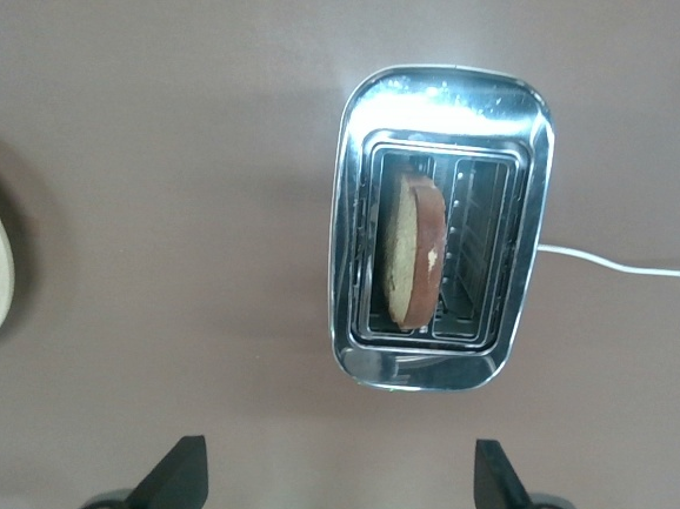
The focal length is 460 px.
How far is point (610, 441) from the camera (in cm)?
62.2
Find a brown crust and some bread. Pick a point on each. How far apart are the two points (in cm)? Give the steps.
Brown crust: pixel (428, 200), depth ≈ 28.9 cm
Bread: pixel (415, 228), depth ≈ 28.9 cm
Gap across the image ≈ 2.0 cm
Depth gap = 28.9 − 28.9 = 0.0 cm
Distance = √(gap across the image² + depth gap²) = √(2.0² + 0.0²) = 2.0 cm
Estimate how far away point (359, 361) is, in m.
0.375
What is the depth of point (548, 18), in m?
0.449
